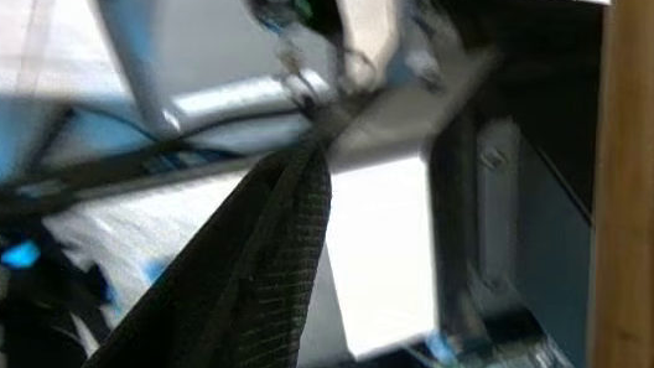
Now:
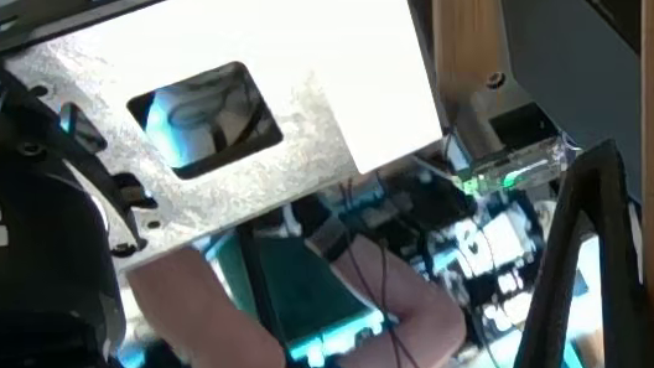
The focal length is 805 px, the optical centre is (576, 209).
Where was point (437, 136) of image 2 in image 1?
[429, 329]
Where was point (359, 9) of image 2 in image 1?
[386, 210]
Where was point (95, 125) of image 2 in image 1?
[110, 283]
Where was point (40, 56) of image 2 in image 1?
[77, 215]
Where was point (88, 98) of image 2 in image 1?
[111, 257]
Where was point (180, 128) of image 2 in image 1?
hidden
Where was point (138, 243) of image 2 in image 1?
out of view
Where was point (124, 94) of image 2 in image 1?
[144, 258]
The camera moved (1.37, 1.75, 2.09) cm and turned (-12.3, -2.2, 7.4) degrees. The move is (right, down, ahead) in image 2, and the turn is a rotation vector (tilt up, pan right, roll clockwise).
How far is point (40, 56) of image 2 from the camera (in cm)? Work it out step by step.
Match in image 1: (77, 215)
Lens distortion: small
Without the rotation = (77, 215) rotated by (12.3, 2.2, -7.4) degrees = (106, 105)
Parallax in x = 106 - 40 = 66 px
Pixels from centre = 106 - 576 = -470 px
Depth = (focal length × move right - pixels from centre × move ahead) / parallax = (805 × 1.37 - (-470) × 2.09) / 66 = (1102.85 - (-982.3)) / 66 = 2085.15 / 66 = 31.6 cm
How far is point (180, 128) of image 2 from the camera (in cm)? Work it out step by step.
Match in image 1: hidden, so can't triangulate
Depth by eye ≈ 37.0 cm
